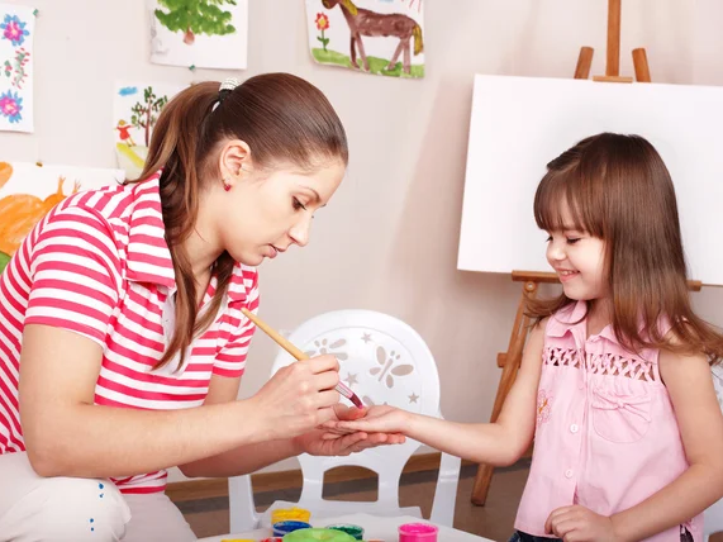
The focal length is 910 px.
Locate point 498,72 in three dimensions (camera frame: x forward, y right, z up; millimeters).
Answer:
(2967, 446, 646)

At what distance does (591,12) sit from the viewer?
3105 mm

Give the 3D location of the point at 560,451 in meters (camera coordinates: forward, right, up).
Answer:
(1.46, 0.32, -0.29)

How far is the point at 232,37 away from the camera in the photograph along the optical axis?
8.06 feet

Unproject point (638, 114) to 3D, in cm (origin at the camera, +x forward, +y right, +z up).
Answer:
(245, 75, 42)

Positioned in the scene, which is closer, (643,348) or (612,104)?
(643,348)

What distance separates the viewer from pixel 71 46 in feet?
7.40

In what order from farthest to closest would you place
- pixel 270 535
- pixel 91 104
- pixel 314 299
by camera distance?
1. pixel 314 299
2. pixel 91 104
3. pixel 270 535

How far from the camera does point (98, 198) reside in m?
1.20

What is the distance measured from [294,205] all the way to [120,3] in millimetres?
1361

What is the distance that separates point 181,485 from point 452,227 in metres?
1.15

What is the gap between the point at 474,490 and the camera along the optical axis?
8.74 feet

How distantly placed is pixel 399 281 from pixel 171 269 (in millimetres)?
1691

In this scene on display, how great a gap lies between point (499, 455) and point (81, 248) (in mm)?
773

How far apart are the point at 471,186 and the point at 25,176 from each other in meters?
1.17

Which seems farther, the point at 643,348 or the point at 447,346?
the point at 447,346

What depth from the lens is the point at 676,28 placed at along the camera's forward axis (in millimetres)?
3092

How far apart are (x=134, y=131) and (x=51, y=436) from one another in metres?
1.41

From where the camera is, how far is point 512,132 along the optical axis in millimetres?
2516

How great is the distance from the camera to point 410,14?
277 centimetres

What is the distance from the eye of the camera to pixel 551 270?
2.46 m

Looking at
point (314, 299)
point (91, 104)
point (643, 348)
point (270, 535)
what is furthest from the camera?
point (314, 299)
